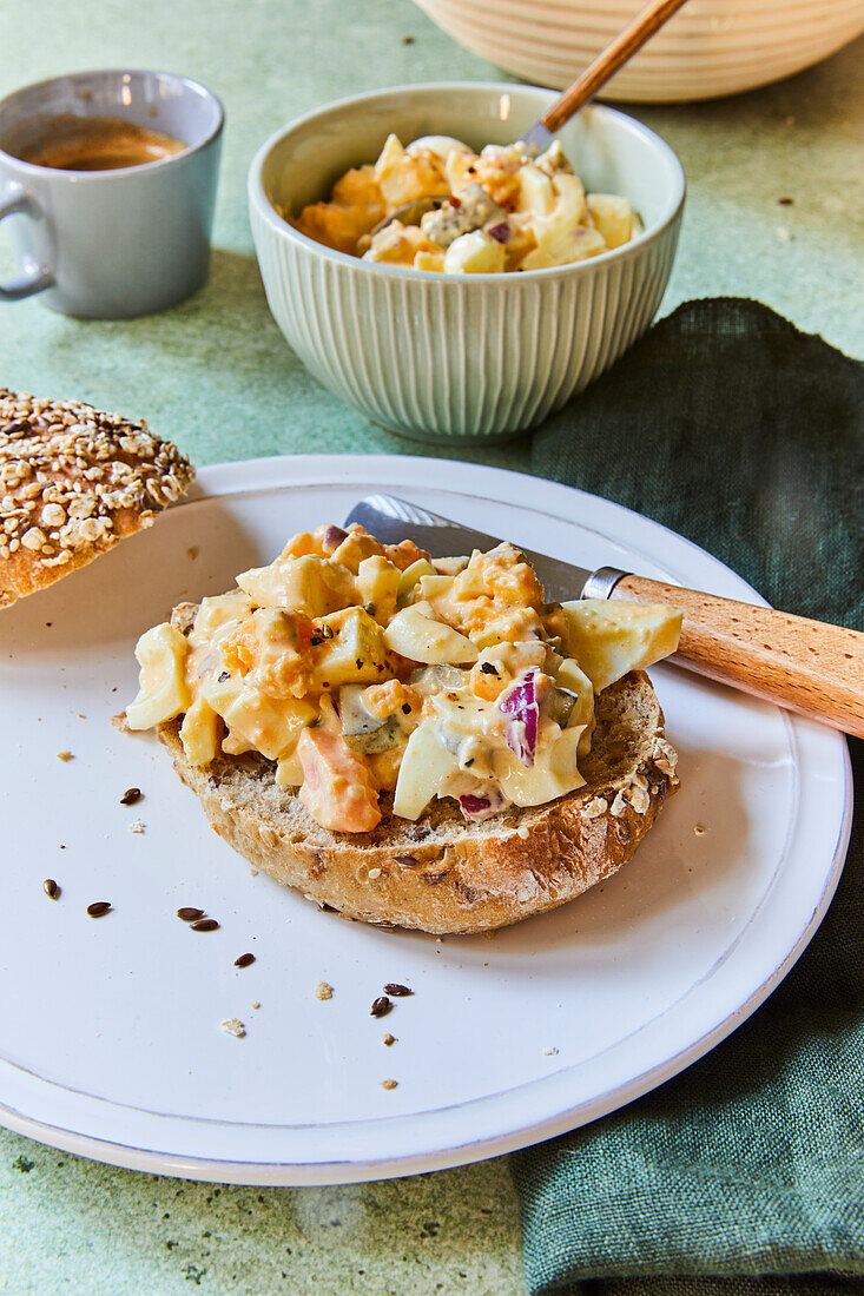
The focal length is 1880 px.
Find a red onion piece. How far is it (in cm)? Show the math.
Pixel: (521, 716)
Opposite edges: (521, 675), (527, 768)
Span in pixels = √((527 - 521)² + (768 - 675)²) = 93 px
Real span ≈ 1.8 cm
Distance = focal length · real span / span in pixels = 1880 · 1.8 / 93 = 36.4 cm
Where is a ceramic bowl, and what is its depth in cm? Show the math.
Pixel: (460, 321)
Opposite edges: (261, 270), (670, 270)
Span in pixels = 670 - 261 = 409 px
Real span ≈ 10.8 cm
Distance = focal length · real span / span in pixels = 1880 · 10.8 / 409 = 49.6 cm
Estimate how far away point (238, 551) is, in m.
0.47
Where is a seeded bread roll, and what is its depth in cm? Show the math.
Pixel: (442, 840)
Opposite edges: (221, 837), (657, 813)
Span in pixels = √((657 - 221)² + (837 - 813)²) = 437 px
Real span ≈ 8.8 cm
Distance = focal length · real span / span in pixels = 1880 · 8.8 / 437 = 37.9 cm
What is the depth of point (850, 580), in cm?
47.2
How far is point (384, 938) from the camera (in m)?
0.39
